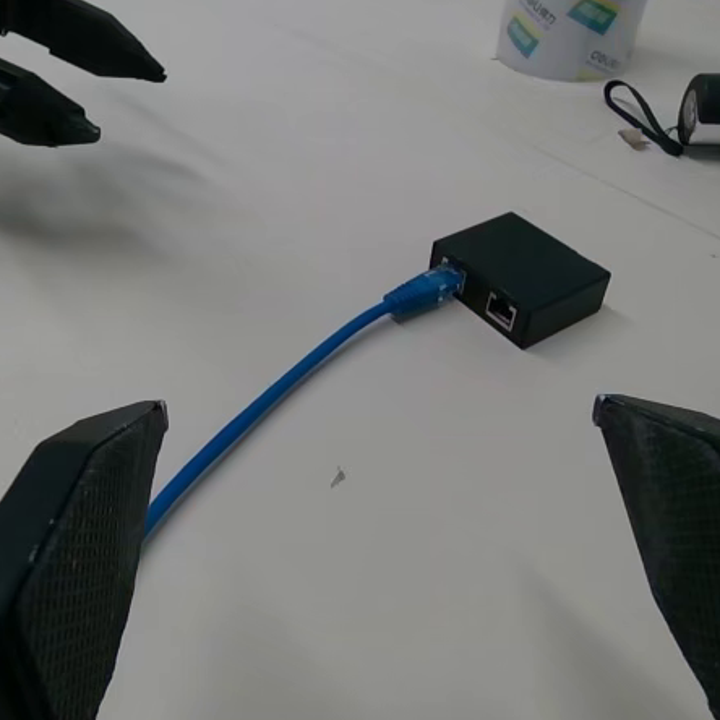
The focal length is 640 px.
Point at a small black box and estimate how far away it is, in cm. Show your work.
Position in the image: (529, 284)
Edge pixels: (447, 237), (579, 318)
Size in the image = sqrt((579 - 447)^2 + (318 - 237)^2) = 155 px
Physical size: about 6.1 cm
Depth = focal length * physical size / size in the image = 640 * 6.1 / 155 = 25.2 cm
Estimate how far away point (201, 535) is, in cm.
18.1
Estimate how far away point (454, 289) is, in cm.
25.5
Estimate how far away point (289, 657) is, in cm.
14.8
